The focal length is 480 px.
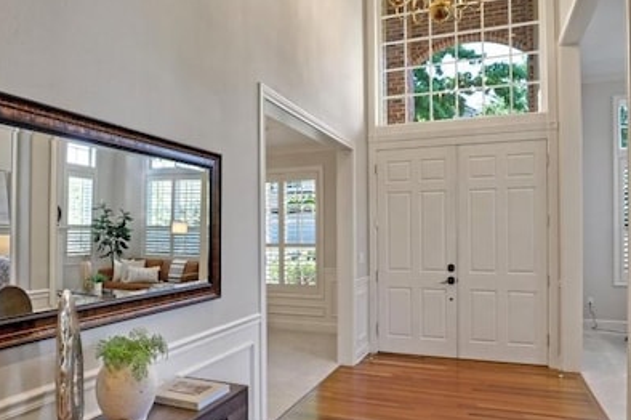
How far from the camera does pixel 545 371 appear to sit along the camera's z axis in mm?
4989

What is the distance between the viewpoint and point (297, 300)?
7.24 metres

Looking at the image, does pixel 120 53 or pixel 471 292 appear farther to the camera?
pixel 471 292

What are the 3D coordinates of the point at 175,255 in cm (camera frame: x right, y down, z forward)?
(-73, 24, 244)

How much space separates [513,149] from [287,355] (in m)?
3.52

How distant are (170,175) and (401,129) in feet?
12.9

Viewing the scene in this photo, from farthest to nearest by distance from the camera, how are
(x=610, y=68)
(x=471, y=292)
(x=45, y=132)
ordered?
(x=610, y=68)
(x=471, y=292)
(x=45, y=132)

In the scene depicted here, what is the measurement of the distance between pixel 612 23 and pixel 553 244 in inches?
104

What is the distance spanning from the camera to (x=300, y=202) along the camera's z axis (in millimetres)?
7267

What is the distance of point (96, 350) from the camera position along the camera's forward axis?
1891 millimetres

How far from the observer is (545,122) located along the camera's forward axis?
5263 mm

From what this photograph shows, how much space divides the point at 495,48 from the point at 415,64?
909 millimetres

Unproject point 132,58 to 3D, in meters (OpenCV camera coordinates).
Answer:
(-0.83, -0.68, 2.18)

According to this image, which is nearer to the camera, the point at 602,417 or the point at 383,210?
the point at 602,417

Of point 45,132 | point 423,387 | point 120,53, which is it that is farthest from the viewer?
point 423,387

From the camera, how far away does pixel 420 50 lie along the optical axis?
5.95 metres

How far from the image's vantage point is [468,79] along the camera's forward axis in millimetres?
5750

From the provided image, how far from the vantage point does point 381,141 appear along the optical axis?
5.88 meters

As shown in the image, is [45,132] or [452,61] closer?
[45,132]

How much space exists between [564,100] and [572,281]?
6.16ft

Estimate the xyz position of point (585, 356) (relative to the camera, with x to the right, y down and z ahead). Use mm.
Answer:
(3129, 1711, 5564)

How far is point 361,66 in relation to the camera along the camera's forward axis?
5.80 m

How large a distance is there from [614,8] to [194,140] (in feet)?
16.4
